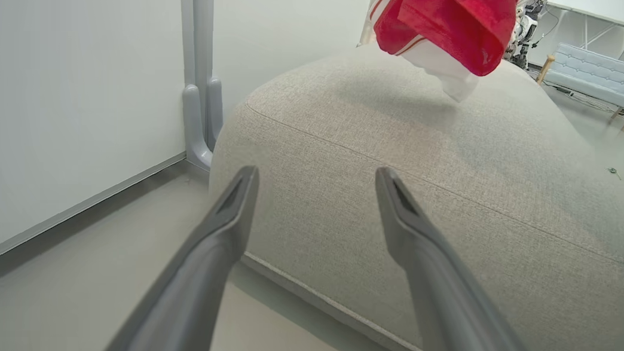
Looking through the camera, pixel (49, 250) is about 486 millimetres away.
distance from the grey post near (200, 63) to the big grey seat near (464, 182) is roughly 549 millimetres
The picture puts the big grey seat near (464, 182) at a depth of 303 millimetres.
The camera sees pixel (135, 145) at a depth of 539 millimetres.
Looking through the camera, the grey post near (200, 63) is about 598 millimetres away.
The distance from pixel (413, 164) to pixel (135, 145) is 499 millimetres.
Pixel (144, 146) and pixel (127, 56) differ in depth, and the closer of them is pixel (127, 56).
